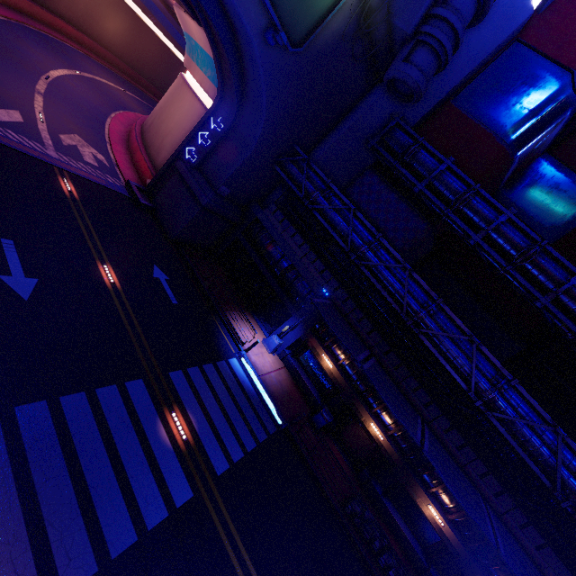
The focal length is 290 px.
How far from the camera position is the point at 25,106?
1792cm

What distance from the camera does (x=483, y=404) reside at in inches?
610

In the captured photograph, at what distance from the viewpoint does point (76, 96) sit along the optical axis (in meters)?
25.1

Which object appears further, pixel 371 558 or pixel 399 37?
pixel 399 37

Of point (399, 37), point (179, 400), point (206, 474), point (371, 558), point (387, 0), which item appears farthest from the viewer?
point (399, 37)

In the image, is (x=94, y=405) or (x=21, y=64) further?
(x=21, y=64)

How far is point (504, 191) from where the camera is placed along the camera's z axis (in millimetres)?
26203

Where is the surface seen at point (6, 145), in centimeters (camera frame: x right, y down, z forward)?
(-1385, -703, 1419)

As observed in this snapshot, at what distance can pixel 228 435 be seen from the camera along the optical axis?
1266 cm

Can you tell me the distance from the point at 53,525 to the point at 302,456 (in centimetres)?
1131

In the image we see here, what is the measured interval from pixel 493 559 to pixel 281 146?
26748mm

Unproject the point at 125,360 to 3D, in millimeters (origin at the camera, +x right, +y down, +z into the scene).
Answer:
(-6355, 2834, 11266)

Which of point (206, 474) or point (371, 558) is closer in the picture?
point (206, 474)

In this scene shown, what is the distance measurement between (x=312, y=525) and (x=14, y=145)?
23394 mm

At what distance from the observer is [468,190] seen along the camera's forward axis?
61.2 ft

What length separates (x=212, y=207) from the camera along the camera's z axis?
19.8 meters

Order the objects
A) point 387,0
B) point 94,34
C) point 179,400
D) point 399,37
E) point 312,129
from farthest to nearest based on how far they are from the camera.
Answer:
point 94,34 > point 312,129 > point 399,37 > point 387,0 > point 179,400

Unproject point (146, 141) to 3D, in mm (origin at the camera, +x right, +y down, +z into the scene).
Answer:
(-12520, -12917, 25438)

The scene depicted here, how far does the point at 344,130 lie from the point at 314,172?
3.55 meters

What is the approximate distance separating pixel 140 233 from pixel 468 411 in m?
21.9

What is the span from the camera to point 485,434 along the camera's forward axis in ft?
50.8

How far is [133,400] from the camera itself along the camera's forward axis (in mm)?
10430

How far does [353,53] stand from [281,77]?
4607mm
